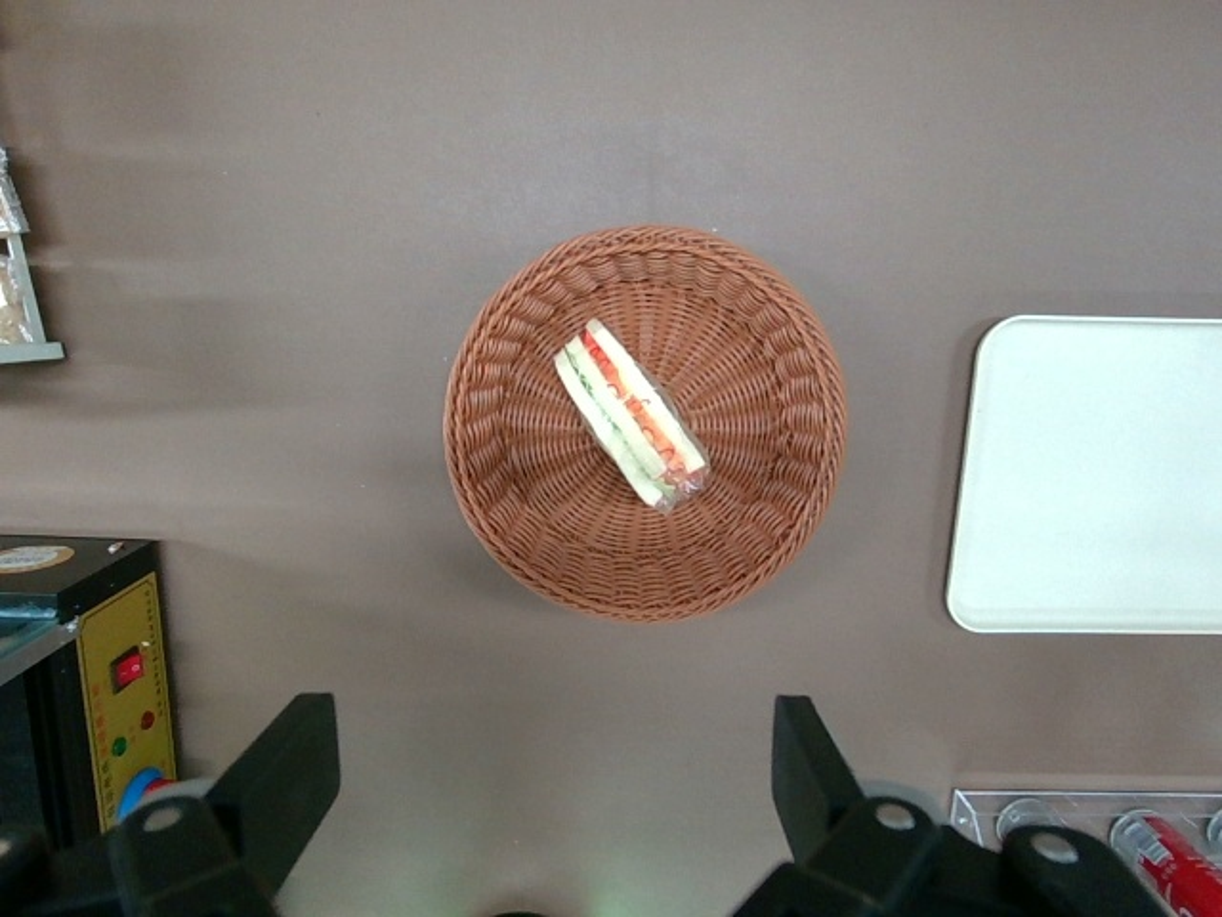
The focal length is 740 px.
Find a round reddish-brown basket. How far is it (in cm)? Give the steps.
Location: (501, 501)
Opposite edges: (443, 424), (844, 424)
Span in the image = 844 - 443 = 401 px
Actual span: about 29.0 cm
Distance from the camera = focal length * actual span / span in the image = 740 * 29.0 / 401 = 53.5 cm
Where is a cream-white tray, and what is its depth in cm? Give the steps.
Location: (1098, 480)
Opposite edges: (1083, 318), (1083, 633)
Span in the image = 633 - 318 = 315 px
Actual span: about 26.8 cm
Distance from the camera = focal length * actual span / span in the image = 740 * 26.8 / 315 = 63.0 cm
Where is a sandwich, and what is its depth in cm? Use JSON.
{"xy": [631, 413], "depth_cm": 49.1}
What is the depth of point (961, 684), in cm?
64.9
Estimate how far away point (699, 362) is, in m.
0.568
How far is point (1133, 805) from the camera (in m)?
0.670
